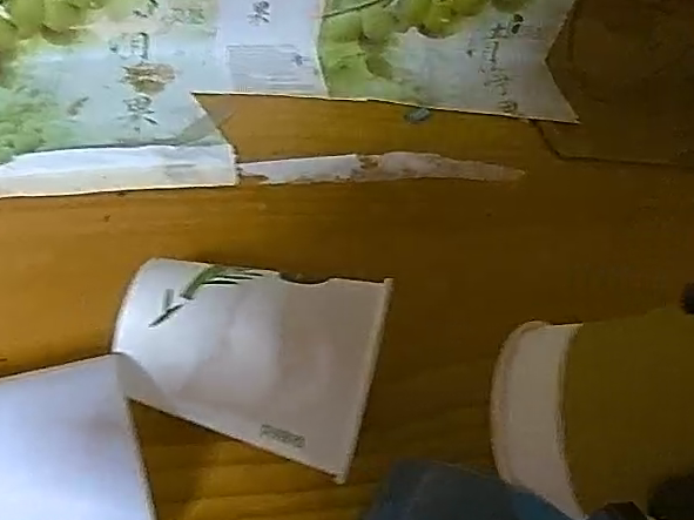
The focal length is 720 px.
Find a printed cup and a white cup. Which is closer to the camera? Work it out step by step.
Printed cup: pixel (268, 358), depth ≈ 22.5 cm
White cup: pixel (39, 453), depth ≈ 20.0 cm
Comparison: 20.0 < 22.5
Answer: white cup
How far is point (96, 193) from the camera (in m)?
0.32
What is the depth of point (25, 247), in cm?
30.3
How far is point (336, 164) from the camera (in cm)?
35.6
